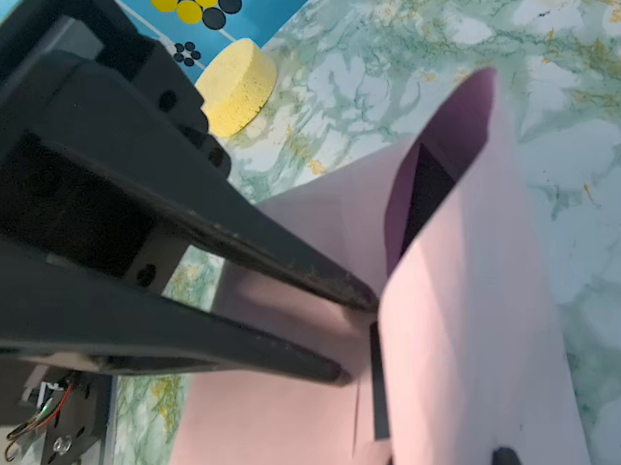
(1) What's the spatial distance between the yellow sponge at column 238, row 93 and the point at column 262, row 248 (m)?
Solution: Best guess: 0.424 m.
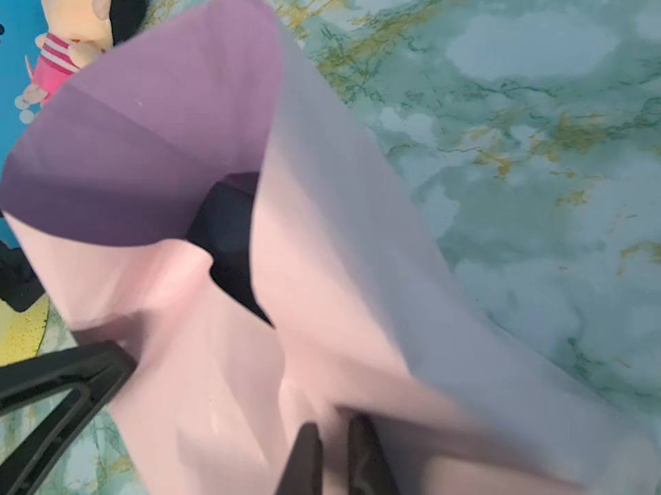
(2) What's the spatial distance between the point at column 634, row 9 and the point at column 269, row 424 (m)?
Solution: Best guess: 0.229 m.
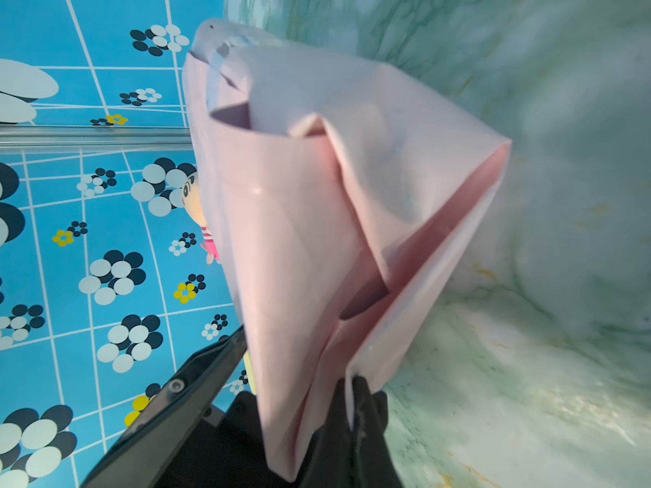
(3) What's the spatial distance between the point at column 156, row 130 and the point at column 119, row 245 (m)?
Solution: Best guess: 0.260 m.
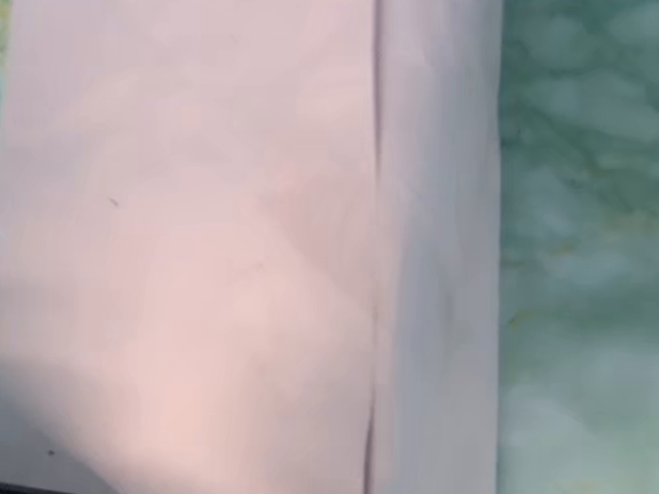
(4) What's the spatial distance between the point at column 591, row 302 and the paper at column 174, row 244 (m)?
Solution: Best guess: 0.106 m.
